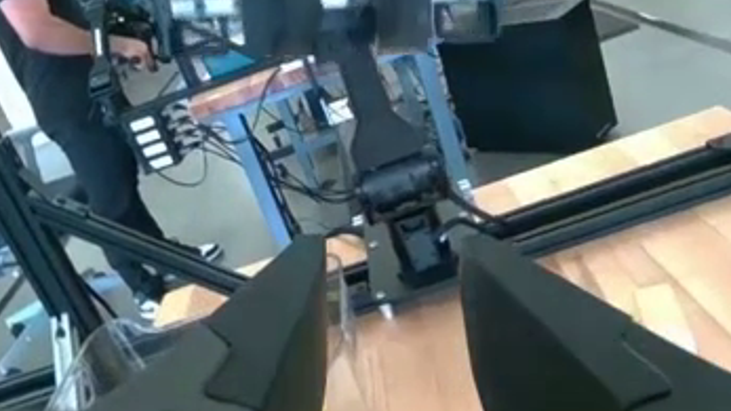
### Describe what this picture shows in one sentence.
Two dark gripper fingers reach over a wooden tabletop toward a black robot arm mounted on a metal rail, with cables, blue table legs and someone in dark clothes behind it.

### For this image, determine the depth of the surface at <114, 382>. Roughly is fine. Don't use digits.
sixty-five centimetres

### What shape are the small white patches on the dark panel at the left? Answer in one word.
Rectangular

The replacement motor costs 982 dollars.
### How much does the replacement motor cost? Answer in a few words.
982 dollars

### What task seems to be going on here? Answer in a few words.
Unclear; the gripper holds nothing obvious

